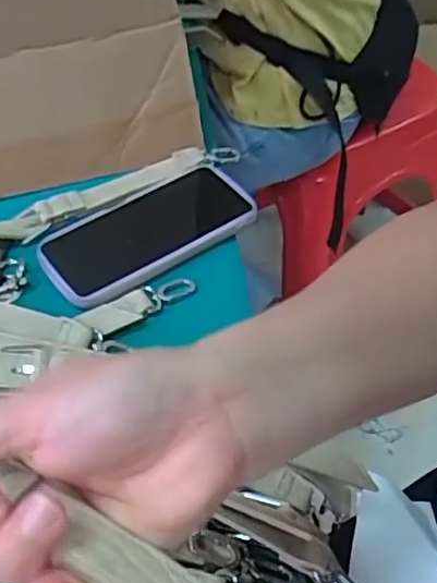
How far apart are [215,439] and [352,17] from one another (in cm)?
78.5

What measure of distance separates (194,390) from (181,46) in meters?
0.44

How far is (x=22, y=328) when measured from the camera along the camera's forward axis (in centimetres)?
46.0

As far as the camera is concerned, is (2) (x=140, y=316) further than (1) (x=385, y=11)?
No

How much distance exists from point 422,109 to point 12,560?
1046 mm

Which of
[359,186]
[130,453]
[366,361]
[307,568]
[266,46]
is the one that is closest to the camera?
[130,453]

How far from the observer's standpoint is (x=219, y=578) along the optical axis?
0.31m

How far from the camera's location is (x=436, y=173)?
1160 mm

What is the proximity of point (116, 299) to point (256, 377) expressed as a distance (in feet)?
0.92

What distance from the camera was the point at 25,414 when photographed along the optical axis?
0.21 meters

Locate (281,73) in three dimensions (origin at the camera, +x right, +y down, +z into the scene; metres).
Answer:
(0.080, -0.269, 0.878)

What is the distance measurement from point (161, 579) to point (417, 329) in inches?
6.58

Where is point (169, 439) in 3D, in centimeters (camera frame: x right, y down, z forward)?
(-1.6, 4.9, 21.0)

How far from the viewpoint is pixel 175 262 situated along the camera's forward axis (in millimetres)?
516

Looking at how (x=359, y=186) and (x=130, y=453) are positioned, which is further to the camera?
(x=359, y=186)

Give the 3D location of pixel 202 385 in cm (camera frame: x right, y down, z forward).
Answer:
(-0.6, 3.3, 22.0)

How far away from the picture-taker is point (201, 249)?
529 millimetres

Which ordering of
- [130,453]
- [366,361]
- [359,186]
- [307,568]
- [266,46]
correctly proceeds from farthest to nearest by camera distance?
[359,186] > [266,46] > [307,568] > [366,361] > [130,453]

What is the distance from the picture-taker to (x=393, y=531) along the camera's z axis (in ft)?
1.40

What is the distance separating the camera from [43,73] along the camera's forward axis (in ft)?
1.89

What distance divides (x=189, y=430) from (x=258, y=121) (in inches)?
29.49

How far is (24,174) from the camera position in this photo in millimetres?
595

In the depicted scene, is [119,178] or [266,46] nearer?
[119,178]
